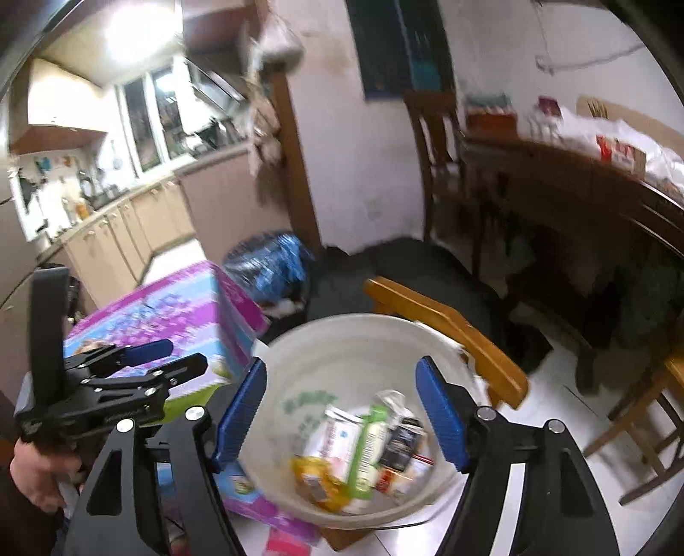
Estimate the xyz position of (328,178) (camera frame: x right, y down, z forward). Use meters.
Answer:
(-0.058, -0.508, 1.110)

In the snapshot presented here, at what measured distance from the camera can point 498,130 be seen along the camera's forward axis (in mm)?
1090

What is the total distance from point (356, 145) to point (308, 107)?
0.294 m

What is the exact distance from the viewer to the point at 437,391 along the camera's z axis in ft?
0.307

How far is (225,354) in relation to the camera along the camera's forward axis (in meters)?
0.356

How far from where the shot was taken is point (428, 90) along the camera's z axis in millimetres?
1197

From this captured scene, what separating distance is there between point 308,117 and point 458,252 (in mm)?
1070

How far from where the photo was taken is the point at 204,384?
292 millimetres

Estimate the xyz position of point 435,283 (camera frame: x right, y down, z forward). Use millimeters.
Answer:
(357, -32, 960)

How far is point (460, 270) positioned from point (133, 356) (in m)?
1.198

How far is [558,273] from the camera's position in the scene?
745mm

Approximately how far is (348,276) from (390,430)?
2.461ft

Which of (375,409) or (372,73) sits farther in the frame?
(372,73)

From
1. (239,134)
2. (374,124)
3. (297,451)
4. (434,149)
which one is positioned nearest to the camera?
(297,451)

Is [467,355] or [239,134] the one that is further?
[239,134]

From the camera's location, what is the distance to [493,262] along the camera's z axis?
1250 mm

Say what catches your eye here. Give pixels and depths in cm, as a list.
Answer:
- white bucket (342, 338): 31.5 cm
- trash (364, 453): 33.6 cm
- wooden chair (449, 329): 29.2 cm

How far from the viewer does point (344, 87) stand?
915mm
